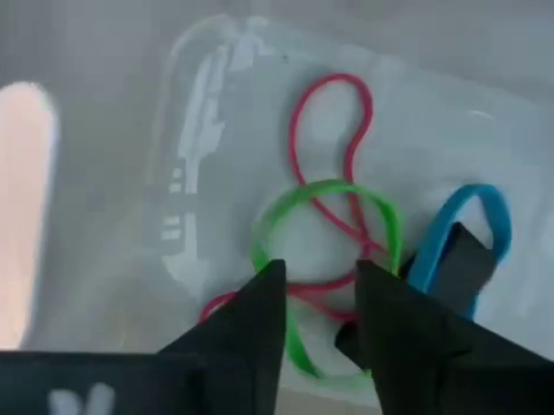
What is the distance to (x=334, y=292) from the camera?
5.09 inches

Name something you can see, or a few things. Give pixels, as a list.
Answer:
- green band [323, 201]
- red band [331, 128]
- blue band [433, 249]

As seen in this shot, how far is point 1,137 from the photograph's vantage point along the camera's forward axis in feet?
0.389

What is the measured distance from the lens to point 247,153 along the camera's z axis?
0.391 feet

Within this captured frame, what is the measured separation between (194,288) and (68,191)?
0.173 ft

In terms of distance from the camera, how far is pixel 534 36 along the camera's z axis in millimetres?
119

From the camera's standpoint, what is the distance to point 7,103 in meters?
0.116

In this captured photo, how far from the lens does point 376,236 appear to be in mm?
126

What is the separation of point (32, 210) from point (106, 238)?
26 mm

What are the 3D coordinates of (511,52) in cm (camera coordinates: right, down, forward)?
(7.5, -5.0, 11.9)

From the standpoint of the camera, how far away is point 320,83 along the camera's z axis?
11.4cm

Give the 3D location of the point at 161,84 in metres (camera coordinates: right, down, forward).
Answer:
(-0.035, -0.037, 0.114)

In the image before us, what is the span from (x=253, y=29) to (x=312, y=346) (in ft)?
0.351

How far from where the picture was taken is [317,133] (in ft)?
0.389

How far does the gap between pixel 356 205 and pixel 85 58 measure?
0.097 m
